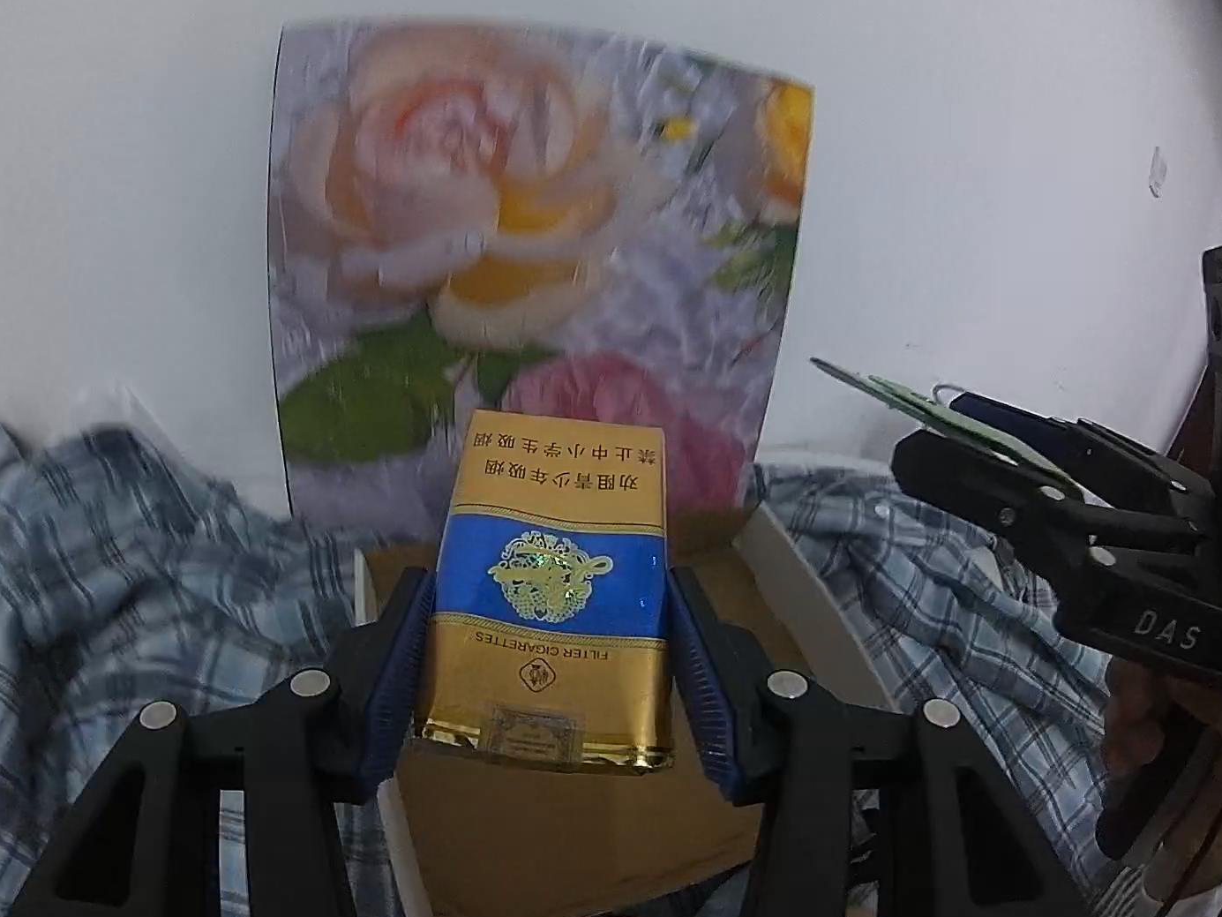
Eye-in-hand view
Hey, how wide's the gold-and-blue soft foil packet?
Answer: Roughly 4.8 centimeters.
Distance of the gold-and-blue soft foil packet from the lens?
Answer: 10.1 centimeters.
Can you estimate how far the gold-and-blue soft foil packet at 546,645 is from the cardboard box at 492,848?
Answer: That's roughly 15.5 centimeters.
